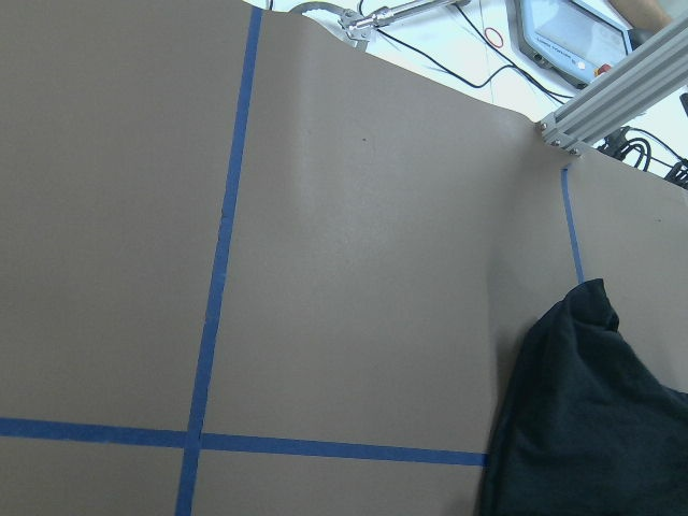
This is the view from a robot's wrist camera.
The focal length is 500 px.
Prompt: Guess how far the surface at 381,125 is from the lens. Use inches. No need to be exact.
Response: 20

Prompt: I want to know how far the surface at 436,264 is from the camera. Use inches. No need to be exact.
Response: 18

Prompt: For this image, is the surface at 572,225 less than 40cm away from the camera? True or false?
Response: false

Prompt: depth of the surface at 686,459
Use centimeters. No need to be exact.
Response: 48

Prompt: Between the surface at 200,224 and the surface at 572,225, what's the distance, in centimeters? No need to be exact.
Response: 43

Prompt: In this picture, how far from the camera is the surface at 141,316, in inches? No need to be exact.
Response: 13

